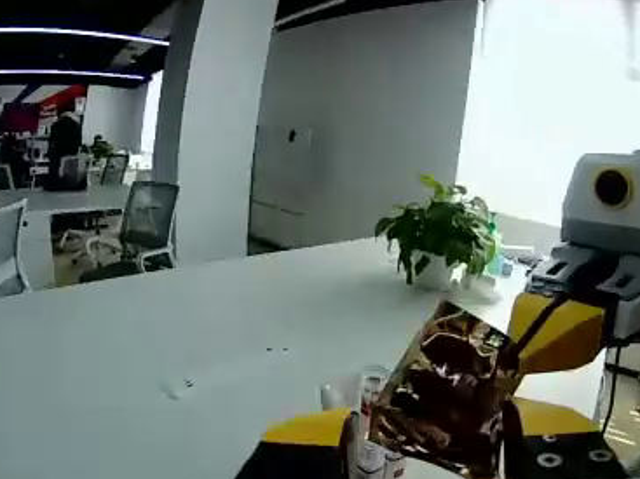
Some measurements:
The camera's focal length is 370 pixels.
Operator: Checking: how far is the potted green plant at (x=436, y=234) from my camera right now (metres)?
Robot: about 1.08 m
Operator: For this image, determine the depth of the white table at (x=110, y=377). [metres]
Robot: about 0.57 m
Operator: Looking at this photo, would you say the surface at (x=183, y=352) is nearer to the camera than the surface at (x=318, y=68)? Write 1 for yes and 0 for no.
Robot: 1
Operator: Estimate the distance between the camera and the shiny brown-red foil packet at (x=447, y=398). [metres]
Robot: about 0.11 m
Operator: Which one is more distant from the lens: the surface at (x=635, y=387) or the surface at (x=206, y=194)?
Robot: the surface at (x=206, y=194)
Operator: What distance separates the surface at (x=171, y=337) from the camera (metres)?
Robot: about 0.74 m
